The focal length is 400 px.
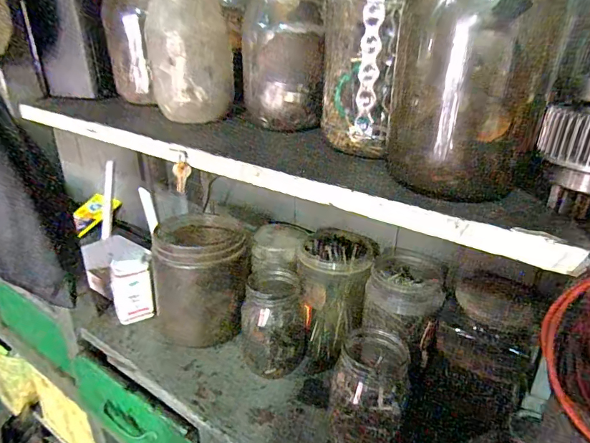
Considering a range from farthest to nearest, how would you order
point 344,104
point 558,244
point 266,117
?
point 266,117 → point 344,104 → point 558,244

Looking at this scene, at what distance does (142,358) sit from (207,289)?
128 millimetres

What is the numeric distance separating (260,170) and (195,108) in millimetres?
134

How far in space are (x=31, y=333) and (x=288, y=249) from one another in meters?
0.547

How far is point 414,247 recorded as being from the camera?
522mm

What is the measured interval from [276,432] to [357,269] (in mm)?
215

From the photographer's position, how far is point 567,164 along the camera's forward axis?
21.1 cm

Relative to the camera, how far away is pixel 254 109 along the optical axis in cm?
37.4

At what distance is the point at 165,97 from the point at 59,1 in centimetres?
19.2

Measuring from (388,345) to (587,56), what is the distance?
31.1cm

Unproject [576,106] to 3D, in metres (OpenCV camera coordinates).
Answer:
(0.150, -0.061, 0.202)

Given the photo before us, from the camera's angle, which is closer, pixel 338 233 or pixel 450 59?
pixel 450 59

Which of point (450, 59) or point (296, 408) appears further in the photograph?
point (296, 408)

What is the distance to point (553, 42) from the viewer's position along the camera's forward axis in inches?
7.74

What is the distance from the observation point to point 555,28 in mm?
194

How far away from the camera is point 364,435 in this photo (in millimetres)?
402

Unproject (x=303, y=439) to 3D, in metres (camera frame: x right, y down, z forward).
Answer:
(0.010, 0.240, 0.440)

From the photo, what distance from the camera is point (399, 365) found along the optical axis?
409mm

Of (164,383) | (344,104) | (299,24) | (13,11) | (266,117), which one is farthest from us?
(164,383)

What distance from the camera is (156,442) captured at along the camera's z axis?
52.5 cm

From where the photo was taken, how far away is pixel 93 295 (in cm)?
63.1

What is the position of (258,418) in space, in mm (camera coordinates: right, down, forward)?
(-41, 230, 472)

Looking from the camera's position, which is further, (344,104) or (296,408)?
(296,408)
